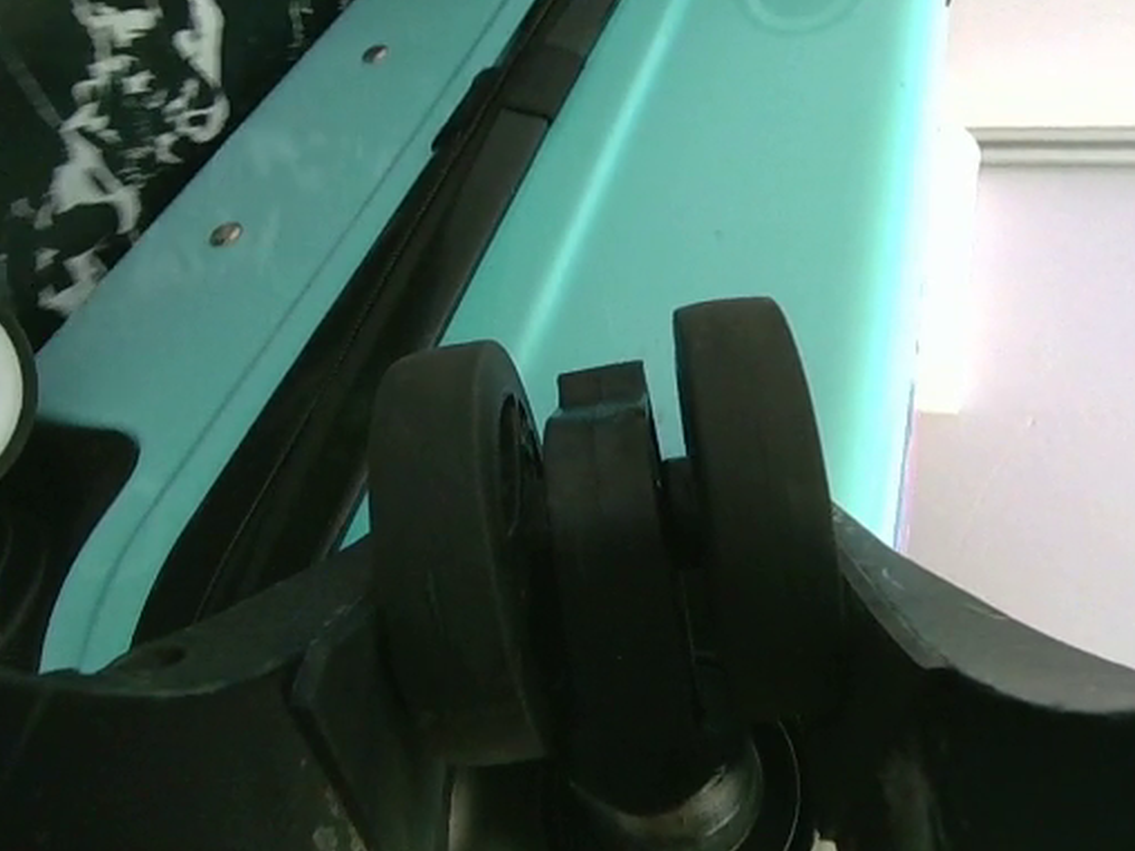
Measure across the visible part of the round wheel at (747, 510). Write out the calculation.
True size ≈ 1.4 cm
Edges: (702, 518), (830, 498)
Size in pixels = √((830 - 702)² + (518 - 498)²) = 130 px
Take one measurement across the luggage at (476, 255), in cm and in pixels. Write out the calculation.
True size ≈ 23.5 cm
Edges: (65, 321), (921, 184)
Size in pixels = √((921 - 65)² + (321 - 184)²) = 867 px
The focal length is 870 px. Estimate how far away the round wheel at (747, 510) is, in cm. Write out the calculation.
Depth = focal length · true size / size in pixels = 870 · 1.4 / 130 = 9.4 cm
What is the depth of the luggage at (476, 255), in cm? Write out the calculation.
Depth = focal length · true size / size in pixels = 870 · 23.5 / 867 = 23.6 cm
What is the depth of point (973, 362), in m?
0.816
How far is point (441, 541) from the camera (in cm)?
9.2
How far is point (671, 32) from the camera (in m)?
0.274
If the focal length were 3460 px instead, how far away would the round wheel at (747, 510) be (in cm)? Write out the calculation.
Depth = focal length · true size / size in pixels = 3460 · 1.4 / 130 = 37.3 cm
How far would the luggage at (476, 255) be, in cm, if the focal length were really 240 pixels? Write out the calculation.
Depth = focal length · true size / size in pixels = 240 · 23.5 / 867 = 6.5 cm
